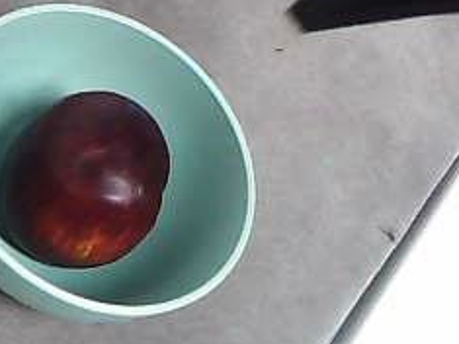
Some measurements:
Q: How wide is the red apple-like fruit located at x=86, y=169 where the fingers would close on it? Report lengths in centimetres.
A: Probably around 5.9 centimetres.
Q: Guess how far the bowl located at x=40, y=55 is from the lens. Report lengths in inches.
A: Approximately 13.5 inches.
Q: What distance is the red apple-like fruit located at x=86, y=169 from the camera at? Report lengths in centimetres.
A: The red apple-like fruit located at x=86, y=169 sits about 30.6 centimetres away.
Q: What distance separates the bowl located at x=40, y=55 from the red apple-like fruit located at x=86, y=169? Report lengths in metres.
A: It's about 0.064 metres.
